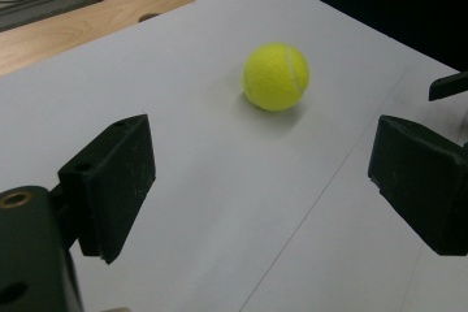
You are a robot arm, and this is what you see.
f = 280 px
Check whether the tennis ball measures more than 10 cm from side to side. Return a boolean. false
